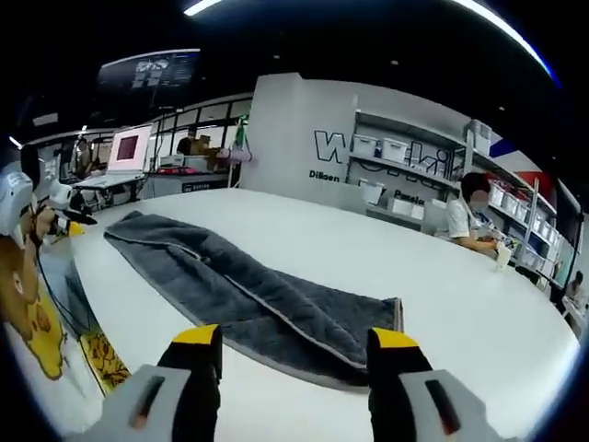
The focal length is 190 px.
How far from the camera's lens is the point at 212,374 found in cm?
6.2

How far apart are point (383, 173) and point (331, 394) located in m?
2.77

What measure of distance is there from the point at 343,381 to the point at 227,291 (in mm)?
196

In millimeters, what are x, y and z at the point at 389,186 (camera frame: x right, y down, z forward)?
(1326, -714, 2444)

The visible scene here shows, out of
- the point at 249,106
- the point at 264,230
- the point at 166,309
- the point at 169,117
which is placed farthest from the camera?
the point at 169,117

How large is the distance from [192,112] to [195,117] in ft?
0.71

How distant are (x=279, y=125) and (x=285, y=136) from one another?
216 millimetres

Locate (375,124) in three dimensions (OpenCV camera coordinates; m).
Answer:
(1.065, -1.510, 2.133)

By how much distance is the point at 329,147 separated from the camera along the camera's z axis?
2589 millimetres

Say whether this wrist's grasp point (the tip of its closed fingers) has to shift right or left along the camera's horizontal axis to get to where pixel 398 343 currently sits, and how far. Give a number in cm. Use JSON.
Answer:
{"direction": "right", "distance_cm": 4.2}

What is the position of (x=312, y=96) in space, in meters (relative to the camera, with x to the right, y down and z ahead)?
(0.257, -2.164, 2.399)

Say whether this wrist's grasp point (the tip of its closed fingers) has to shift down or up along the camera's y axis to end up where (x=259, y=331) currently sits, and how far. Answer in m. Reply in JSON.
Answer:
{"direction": "down", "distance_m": 0.057}

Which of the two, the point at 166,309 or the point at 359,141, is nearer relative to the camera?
the point at 166,309

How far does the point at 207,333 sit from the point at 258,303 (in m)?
0.16

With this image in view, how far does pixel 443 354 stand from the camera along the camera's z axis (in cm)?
19.2

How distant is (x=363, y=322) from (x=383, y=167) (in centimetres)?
266.7

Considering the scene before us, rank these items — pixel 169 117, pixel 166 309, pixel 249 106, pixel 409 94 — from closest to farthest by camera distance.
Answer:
pixel 166 309
pixel 409 94
pixel 249 106
pixel 169 117

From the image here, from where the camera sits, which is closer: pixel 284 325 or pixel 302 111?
pixel 284 325

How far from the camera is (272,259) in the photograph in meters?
0.42

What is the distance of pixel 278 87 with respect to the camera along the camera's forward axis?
7.849 ft

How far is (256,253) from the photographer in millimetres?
438

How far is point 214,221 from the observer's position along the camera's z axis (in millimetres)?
606

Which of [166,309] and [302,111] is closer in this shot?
[166,309]

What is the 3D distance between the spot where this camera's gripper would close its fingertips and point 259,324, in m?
0.12

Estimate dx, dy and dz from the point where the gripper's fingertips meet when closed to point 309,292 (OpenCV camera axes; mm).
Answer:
(11, 33, 173)

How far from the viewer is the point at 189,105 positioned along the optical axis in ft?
11.69

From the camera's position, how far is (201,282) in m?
0.27
